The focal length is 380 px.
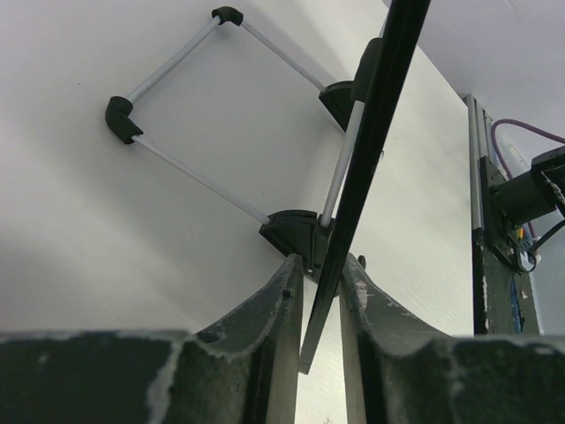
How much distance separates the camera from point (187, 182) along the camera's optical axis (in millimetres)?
216

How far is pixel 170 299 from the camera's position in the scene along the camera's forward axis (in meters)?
0.182

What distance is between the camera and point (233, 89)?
0.900 feet

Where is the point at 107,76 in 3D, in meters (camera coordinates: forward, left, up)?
(0.215, 0.093, 0.073)

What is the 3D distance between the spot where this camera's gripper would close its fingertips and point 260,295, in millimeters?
53

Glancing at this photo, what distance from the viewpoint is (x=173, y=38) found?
0.851ft

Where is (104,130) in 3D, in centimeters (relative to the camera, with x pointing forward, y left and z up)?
(20.0, 8.8, 4.1)

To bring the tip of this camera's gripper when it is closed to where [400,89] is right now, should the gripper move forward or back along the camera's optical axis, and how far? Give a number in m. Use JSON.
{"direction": "back", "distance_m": 0.079}

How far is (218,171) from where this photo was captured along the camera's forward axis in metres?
0.233

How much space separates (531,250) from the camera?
18.34 inches

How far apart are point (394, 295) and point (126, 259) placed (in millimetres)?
192

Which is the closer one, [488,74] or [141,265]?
[141,265]

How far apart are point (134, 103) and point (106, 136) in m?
0.030

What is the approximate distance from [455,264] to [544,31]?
50.8 centimetres

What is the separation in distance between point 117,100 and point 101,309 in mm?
105

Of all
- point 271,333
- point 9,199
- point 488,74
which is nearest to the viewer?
point 271,333

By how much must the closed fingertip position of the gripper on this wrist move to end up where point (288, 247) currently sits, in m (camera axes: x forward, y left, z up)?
(0.079, 0.011, -0.002)

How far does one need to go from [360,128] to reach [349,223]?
2.7cm

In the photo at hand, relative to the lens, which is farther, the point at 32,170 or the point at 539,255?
the point at 539,255

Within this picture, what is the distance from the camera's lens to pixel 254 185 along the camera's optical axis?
246 mm

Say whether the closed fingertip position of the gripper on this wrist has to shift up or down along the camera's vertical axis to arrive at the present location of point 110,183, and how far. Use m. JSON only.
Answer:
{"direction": "up", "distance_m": 0.033}

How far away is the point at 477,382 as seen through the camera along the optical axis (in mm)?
30

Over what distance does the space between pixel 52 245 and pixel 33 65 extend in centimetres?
9.1

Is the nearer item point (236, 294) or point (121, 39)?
point (236, 294)

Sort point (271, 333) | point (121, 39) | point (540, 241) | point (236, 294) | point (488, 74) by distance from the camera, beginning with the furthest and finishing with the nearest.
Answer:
1. point (488, 74)
2. point (540, 241)
3. point (121, 39)
4. point (236, 294)
5. point (271, 333)

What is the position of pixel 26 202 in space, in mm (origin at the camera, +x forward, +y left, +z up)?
(165, 102, 4)

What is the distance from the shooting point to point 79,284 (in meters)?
0.162
